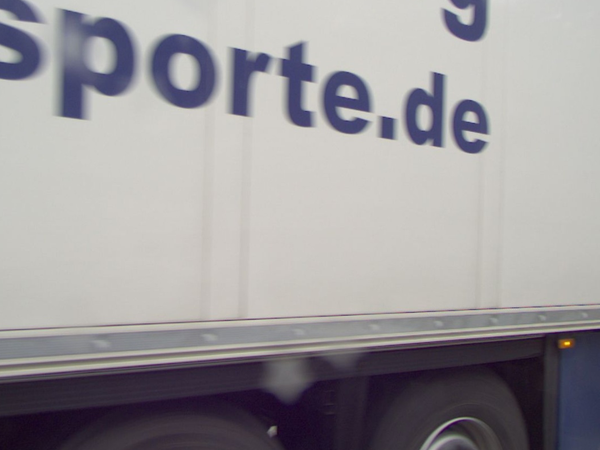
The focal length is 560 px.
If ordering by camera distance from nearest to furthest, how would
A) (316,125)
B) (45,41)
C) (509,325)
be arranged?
(45,41) < (316,125) < (509,325)

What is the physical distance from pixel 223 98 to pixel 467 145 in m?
1.11

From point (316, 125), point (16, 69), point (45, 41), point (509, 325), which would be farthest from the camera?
point (509, 325)

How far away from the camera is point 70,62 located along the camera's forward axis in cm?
136

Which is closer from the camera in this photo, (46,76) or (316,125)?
(46,76)

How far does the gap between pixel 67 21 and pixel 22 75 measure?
26 centimetres

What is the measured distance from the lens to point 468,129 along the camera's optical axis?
2.32 metres

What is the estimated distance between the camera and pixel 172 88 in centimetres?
147

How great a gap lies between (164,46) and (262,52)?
0.32 m

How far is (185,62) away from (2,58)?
47cm

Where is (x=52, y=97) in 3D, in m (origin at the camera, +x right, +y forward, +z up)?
(-0.58, 1.26, 0.29)

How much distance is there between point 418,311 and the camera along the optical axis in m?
2.06

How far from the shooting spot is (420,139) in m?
2.15

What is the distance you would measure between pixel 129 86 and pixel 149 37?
14 centimetres

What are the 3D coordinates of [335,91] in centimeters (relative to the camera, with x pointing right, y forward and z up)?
(11, 194, 43)

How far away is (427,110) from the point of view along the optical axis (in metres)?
2.18

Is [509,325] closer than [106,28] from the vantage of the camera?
No

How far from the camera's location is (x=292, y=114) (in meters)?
1.81

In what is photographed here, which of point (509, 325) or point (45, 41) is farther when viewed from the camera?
point (509, 325)

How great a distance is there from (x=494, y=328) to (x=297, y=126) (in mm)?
1229

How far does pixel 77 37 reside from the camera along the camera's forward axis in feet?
4.51

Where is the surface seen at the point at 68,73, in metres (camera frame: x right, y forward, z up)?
(-0.54, 1.27, 0.34)

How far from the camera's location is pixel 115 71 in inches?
54.9
